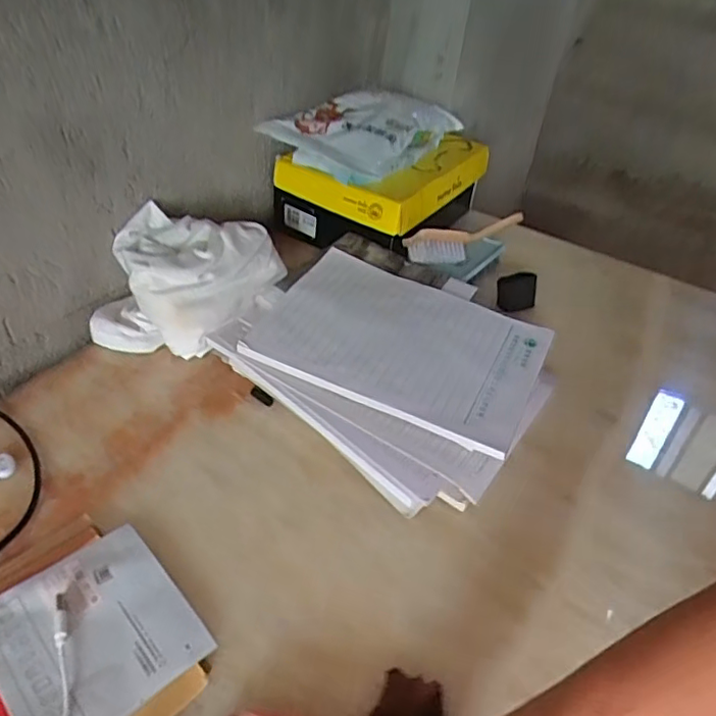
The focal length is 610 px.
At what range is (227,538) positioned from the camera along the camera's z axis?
0.47 m

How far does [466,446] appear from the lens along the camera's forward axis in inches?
20.31

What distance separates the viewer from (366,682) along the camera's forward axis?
1.305 feet

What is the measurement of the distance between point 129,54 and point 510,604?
1.829ft

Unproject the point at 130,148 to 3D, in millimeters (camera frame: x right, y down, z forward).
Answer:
(-218, -201, 587)

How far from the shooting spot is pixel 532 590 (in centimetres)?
45.7

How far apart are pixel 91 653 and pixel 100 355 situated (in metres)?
0.30

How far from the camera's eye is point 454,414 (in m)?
0.53

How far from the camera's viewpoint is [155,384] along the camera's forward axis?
0.58m

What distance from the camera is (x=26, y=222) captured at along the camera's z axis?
0.53m

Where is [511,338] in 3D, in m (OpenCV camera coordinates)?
(0.155, -0.020, 0.619)

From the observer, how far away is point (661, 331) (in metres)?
0.75

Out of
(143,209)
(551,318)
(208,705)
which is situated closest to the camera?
(208,705)

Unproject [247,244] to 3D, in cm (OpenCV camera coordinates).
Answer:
(-11.5, -11.8, 63.9)

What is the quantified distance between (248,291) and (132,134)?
184mm

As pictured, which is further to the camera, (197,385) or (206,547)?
(197,385)

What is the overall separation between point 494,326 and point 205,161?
0.37 metres

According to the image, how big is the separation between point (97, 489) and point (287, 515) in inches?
5.97

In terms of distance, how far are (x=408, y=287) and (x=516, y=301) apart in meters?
0.15

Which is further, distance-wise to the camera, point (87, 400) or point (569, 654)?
point (87, 400)

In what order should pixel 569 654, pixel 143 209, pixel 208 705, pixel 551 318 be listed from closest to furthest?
pixel 208 705 < pixel 569 654 < pixel 143 209 < pixel 551 318

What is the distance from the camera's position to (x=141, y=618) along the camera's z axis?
0.40 m

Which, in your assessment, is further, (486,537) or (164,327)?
(164,327)
